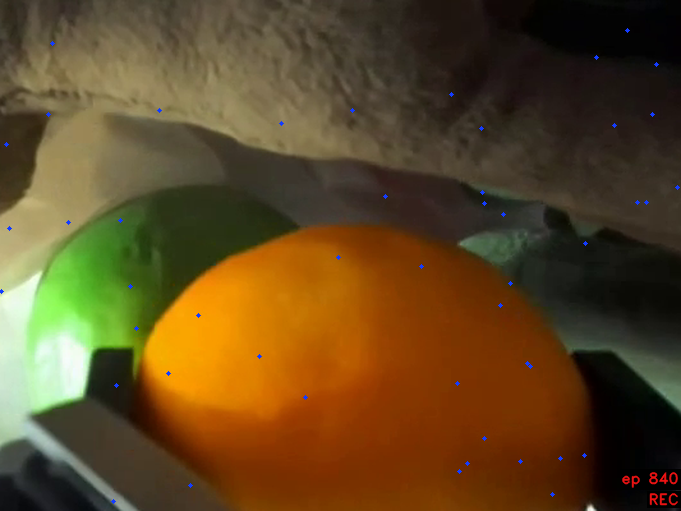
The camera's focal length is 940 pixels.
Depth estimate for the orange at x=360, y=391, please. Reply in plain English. 5.2 inches.
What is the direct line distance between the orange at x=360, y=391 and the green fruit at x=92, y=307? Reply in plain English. I'd say 2.8 inches.
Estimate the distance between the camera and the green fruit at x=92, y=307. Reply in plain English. It's 7.1 inches away.
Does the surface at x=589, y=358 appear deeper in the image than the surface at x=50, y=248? No.
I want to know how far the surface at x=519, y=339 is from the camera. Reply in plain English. I'd estimate 5.9 inches.
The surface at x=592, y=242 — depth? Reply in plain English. 7.1 inches or so.
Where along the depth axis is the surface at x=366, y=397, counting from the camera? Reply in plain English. Maybe 5.2 inches.
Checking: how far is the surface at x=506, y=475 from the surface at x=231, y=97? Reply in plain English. Approximately 2.7 inches.
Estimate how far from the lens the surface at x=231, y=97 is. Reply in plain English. Maybe 5.5 inches.
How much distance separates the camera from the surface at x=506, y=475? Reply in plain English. The surface at x=506, y=475 sits about 5.5 inches away.
